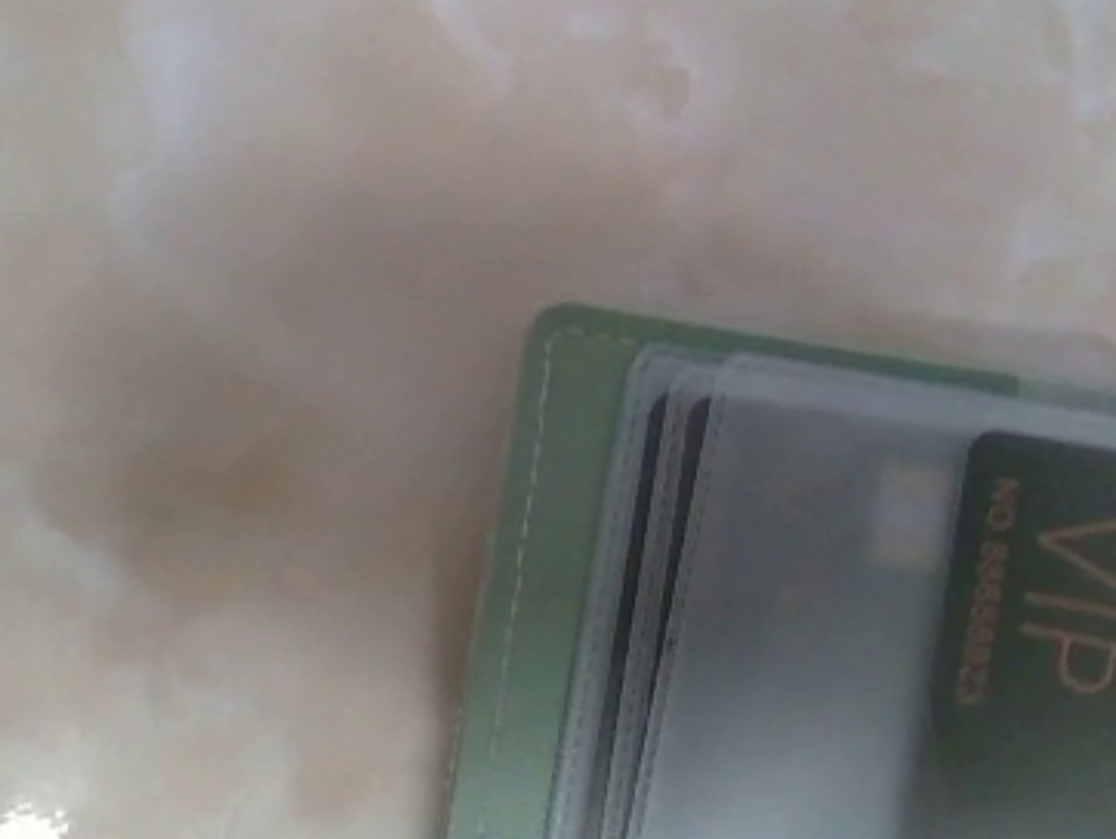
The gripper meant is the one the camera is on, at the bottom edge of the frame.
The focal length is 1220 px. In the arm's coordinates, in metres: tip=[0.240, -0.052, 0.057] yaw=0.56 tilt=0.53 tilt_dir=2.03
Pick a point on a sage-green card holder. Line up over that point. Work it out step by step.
Sage-green card holder: at (513, 630)
Where the gripper would land: (502, 685)
Gap right in the picture ≈ 0.001 m
Gap up in the picture ≈ 0.007 m
Picture right, in the arm's axes = (cos(yaw), sin(yaw)) = (cos(0.56), sin(0.56)) = (0.847, 0.531)
Picture up, in the arm's axes = (-sin(yaw), cos(yaw)) = (-0.531, 0.847)
Move = gap right × picture right + gap up × picture up = 0.001 × (0.847, 0.531) + 0.007 × (-0.531, 0.847) = (-0.003, 0.006) m
Target = tip + move = (0.240, -0.052) + (-0.003, 0.006) = (0.237, -0.046) m
Length of the move = √((-0.003)² + 0.006²) = 0.007 m
Lined up before moving (within 0.02 m)? 0.007 < 0.02, so yes
